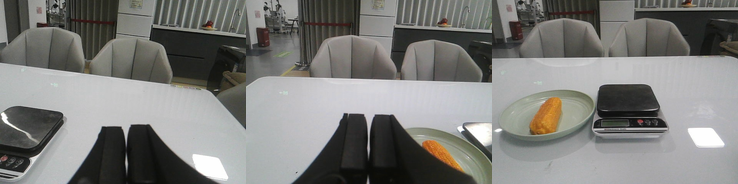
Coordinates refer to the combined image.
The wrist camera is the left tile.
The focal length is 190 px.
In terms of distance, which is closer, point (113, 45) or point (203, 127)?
point (203, 127)

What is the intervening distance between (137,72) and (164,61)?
0.18 metres

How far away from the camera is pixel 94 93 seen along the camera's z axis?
69.3 centimetres

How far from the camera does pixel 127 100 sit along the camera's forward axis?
667 millimetres

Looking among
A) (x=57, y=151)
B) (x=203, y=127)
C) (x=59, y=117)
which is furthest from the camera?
(x=203, y=127)

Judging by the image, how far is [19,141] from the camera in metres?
0.35

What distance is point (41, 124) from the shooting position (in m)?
0.41

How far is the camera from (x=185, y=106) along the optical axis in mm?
667

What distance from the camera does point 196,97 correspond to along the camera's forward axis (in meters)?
0.76

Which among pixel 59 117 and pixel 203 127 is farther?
pixel 203 127

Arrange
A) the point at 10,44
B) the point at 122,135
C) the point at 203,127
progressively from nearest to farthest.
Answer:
the point at 122,135 < the point at 203,127 < the point at 10,44

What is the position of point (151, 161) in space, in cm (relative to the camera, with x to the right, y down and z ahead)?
(1.3, 3.3, 8.5)

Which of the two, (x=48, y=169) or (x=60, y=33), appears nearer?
(x=48, y=169)

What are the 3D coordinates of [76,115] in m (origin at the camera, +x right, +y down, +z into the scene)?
(-0.129, 0.078, 0.535)

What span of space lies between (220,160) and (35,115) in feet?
1.40

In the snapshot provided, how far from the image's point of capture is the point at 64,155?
1.254 feet

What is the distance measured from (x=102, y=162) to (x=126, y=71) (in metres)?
1.11

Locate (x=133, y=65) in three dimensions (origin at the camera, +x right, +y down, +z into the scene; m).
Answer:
(0.071, -0.143, 1.190)

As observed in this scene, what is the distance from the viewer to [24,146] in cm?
34.1

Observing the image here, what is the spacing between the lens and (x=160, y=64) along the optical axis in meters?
1.08

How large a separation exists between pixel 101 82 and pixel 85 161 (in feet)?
2.43

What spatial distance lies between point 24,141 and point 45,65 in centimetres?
94.7

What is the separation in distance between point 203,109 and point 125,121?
30.4cm
